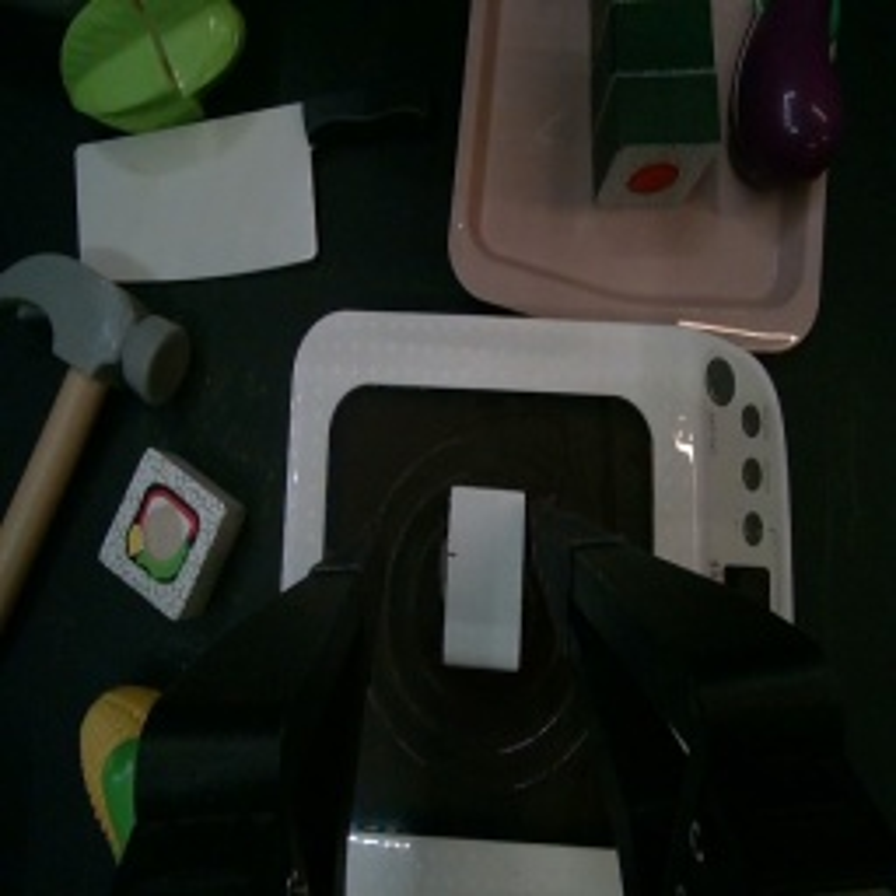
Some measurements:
- Suppose someone pokes the purple eggplant so it slides right in the picture; does it go toward the centre or away from the centre of the frame?
A) toward the centre B) away from the centre
- B
- Pushing the green block at x=656, y=106 from its left side in the image, would it travel toward the edge or the middle of the photo?
A) the middle B) the edge
- B
- The white card at x=204, y=194 is not as close as the purple eggplant to which side edge of the photo, right or left?
A) left B) right
- B
